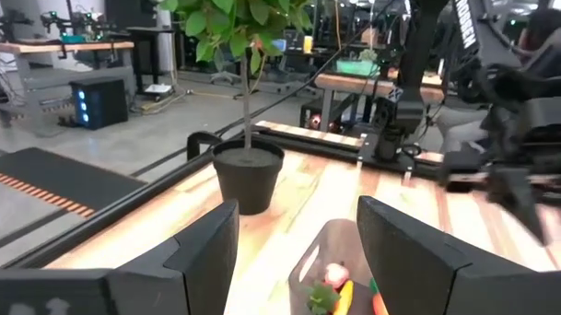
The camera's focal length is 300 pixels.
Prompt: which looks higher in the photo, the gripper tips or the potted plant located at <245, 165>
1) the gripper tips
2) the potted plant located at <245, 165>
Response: 2) the potted plant located at <245, 165>

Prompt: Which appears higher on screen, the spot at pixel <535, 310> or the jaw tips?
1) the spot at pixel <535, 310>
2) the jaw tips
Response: 2) the jaw tips

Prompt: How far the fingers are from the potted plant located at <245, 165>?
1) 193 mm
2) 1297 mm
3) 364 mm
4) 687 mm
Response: 3) 364 mm

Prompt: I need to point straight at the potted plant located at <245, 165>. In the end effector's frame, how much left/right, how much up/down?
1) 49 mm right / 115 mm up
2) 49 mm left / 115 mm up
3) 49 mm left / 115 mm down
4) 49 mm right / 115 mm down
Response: 3) 49 mm left / 115 mm down

